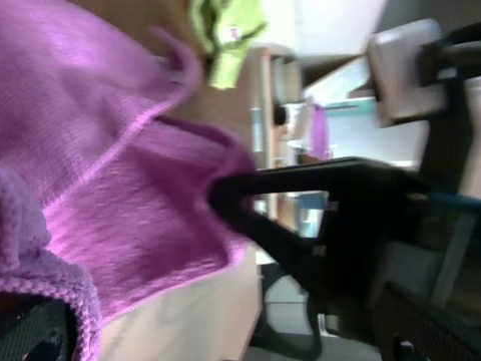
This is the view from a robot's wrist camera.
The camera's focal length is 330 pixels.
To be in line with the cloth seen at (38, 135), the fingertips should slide 7.7cm left.
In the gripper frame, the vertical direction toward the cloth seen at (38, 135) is up.
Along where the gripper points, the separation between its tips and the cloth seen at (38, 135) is 5.9cm.
